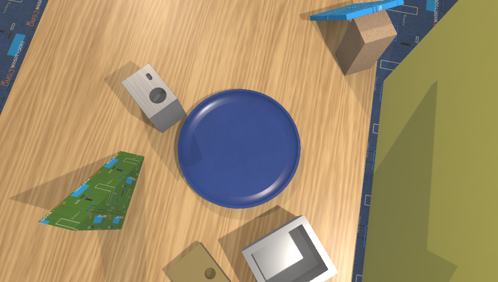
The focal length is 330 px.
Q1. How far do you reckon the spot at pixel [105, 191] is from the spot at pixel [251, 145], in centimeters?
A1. 22

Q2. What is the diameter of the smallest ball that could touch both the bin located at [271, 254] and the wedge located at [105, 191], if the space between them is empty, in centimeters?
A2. 18

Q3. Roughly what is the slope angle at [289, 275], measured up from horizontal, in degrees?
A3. 0

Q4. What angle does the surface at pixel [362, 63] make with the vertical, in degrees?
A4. 0

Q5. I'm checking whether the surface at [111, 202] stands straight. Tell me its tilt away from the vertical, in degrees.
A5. 0

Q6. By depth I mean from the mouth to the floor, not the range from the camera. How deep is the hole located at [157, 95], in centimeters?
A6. 2

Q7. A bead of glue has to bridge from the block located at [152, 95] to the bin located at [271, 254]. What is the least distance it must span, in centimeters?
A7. 22

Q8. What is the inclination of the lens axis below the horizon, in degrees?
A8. 75

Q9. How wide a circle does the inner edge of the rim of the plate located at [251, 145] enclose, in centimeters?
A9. 18

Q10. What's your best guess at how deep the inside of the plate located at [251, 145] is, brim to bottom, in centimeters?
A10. 1

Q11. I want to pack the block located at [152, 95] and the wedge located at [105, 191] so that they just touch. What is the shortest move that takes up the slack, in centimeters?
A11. 5

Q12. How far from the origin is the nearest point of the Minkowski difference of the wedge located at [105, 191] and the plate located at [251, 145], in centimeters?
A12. 6

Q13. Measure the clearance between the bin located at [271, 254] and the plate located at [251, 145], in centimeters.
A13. 4

